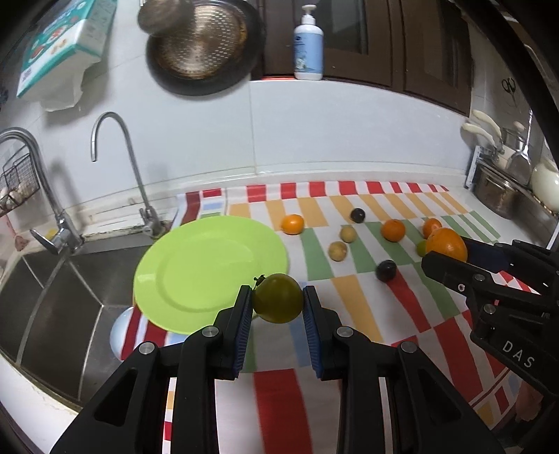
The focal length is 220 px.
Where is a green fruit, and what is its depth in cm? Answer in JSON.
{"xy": [278, 297], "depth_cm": 10.8}
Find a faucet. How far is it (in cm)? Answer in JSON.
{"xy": [154, 229], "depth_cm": 37.2}
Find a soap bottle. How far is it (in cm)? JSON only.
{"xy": [311, 57], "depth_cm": 31.5}
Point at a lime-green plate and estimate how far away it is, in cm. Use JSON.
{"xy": [191, 275], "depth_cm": 28.0}
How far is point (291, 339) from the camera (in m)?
0.208
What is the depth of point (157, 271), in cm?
27.6
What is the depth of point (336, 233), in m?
0.351
